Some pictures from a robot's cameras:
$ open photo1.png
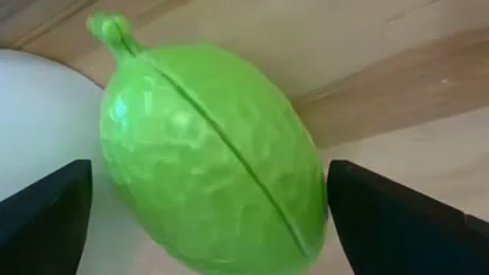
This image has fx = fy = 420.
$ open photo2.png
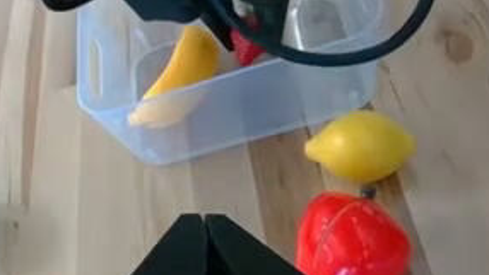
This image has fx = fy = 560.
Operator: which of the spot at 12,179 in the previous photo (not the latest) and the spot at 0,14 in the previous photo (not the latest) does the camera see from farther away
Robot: The spot at 0,14 in the previous photo (not the latest) is more distant.
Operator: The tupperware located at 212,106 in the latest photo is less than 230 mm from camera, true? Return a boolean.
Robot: false
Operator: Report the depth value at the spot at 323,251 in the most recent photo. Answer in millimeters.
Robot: 304 mm.
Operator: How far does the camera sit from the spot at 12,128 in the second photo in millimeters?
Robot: I'd estimate 466 mm.
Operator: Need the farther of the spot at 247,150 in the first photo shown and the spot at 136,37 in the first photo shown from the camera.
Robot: That would be the spot at 136,37 in the first photo shown.
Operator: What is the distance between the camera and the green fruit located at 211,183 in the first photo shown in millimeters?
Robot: The depth is 90 mm.
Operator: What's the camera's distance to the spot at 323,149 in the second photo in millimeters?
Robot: I'd estimate 344 mm.
